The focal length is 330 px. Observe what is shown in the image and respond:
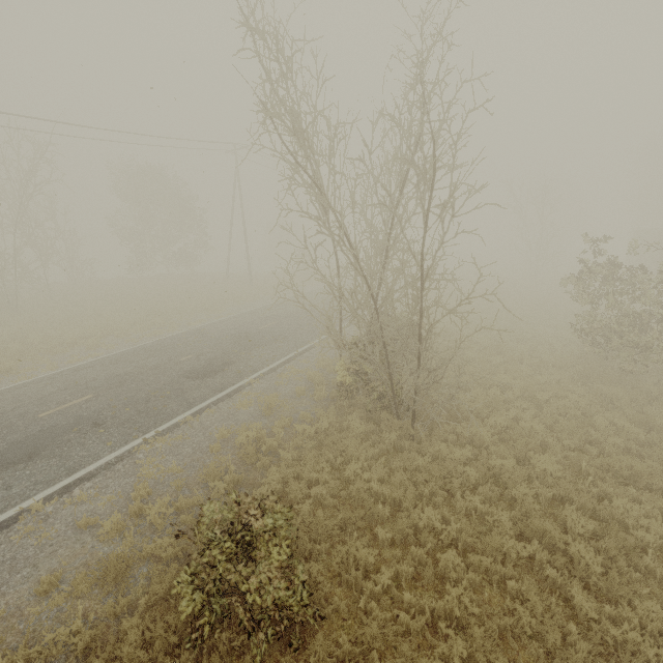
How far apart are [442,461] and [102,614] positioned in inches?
293

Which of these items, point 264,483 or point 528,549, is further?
point 264,483

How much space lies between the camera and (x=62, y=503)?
749 cm

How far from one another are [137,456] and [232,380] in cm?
439

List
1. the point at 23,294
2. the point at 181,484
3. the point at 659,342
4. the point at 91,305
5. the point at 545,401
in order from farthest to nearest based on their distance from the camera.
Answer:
the point at 23,294
the point at 91,305
the point at 659,342
the point at 545,401
the point at 181,484

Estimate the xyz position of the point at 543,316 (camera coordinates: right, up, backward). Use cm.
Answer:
(1347, 96, -2108)

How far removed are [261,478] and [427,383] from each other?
16.3ft

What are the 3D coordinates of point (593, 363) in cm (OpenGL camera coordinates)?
(1171, -141, -1484)

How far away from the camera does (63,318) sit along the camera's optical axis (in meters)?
20.6

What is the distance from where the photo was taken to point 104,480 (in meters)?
8.18

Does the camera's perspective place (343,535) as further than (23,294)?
No

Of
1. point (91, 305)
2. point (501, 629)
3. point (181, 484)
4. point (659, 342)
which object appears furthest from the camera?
point (91, 305)

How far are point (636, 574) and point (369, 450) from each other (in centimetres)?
562

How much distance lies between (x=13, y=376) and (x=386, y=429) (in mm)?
15066

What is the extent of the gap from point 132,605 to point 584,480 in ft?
32.8

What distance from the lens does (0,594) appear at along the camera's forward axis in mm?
5711

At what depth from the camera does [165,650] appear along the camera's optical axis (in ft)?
16.4

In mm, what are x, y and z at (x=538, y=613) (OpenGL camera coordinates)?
(3261, -4454, -5230)

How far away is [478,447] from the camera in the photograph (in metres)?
9.64

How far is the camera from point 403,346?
9.59 m

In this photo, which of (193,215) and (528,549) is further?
(193,215)

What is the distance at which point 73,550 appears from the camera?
6.46m
